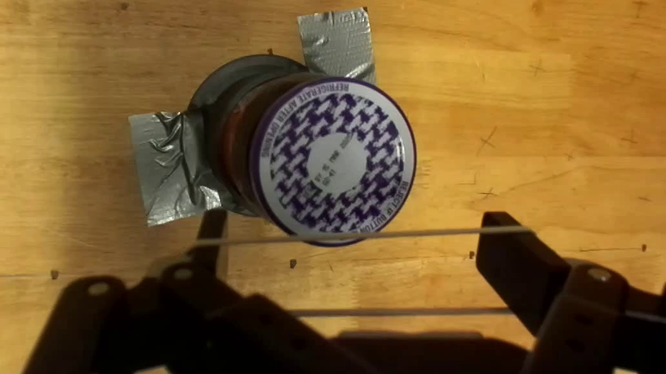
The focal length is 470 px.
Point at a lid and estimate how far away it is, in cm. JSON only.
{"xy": [333, 144], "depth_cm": 17.5}
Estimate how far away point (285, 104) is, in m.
0.169
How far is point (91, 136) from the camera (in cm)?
28.3
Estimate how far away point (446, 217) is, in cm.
34.6
